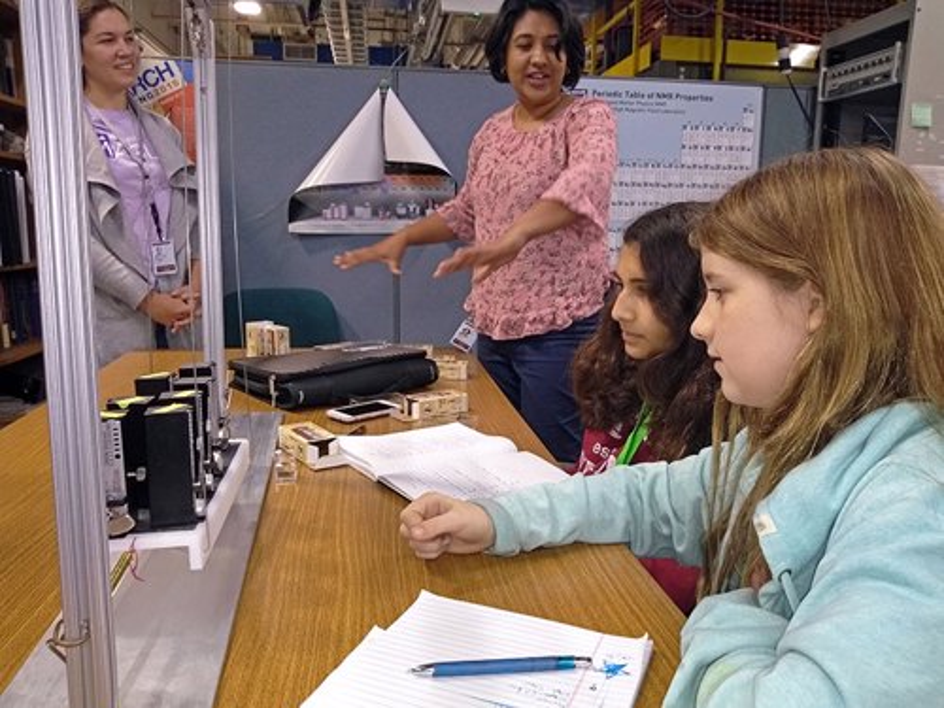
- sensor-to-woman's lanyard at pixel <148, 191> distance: 2.96 m
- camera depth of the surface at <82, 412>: 2.08 m
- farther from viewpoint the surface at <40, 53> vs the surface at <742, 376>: the surface at <742, 376>
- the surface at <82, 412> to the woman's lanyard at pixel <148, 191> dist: 1.01 m
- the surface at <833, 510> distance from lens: 2.22 m
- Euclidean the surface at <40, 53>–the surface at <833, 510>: 1.53 m
